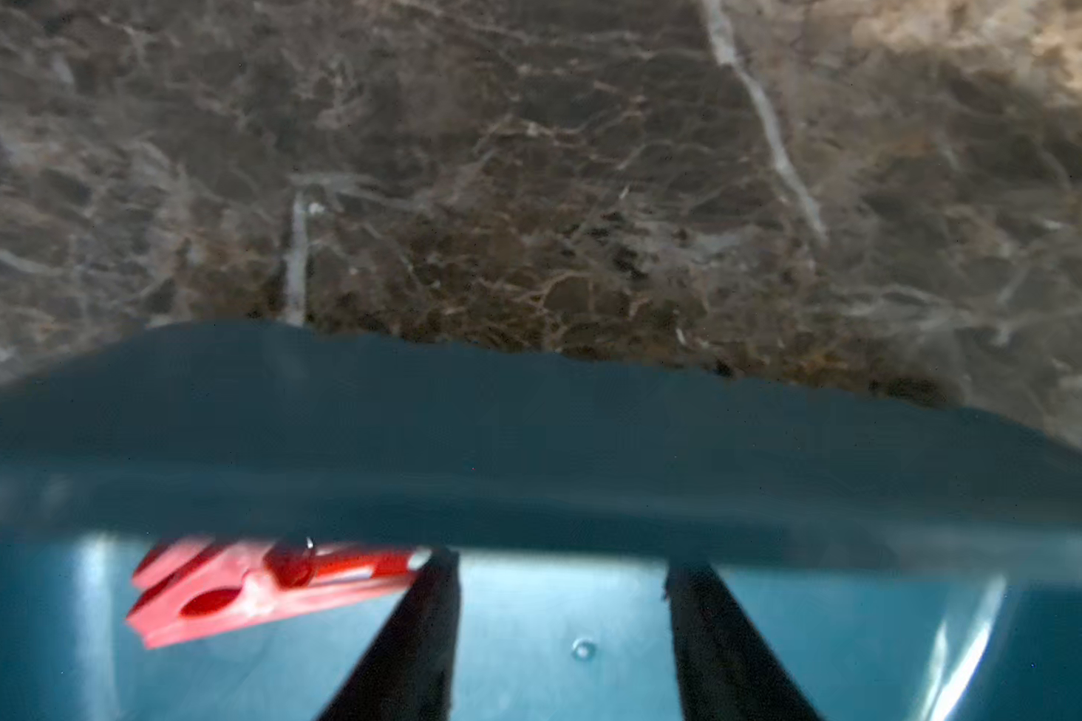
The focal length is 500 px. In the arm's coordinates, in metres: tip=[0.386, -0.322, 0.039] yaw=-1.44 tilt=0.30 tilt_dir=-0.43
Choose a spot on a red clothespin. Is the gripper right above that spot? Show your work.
Red clothespin: pixel (259, 590)
Going straight down, the gripper lands at: (545, 509)
Error right in the picture ≈ -0.054 m
Error up in the picture ≈ 0.000 m
Picture right, in the arm's axes = (cos(yaw), sin(yaw)) = (cos(-1.44), sin(-1.44)) = (0.130, -0.991)
Picture up, in the arm's axes = (-sin(yaw), cos(yaw)) = (0.991, 0.130)
Move = error right × picture right + error up × picture up = -0.054 × (0.130, -0.991) + 0.000 × (0.991, 0.130) = (-0.007, 0.054) m
Target = tip + move = (0.386, -0.322) + (-0.007, 0.054) = (0.379, -0.268) m
Distance to move = √((-0.007)² + 0.054²) = 0.054 m
Lined up (within 0.02 m)? 0.054 ≥ 0.02, so no
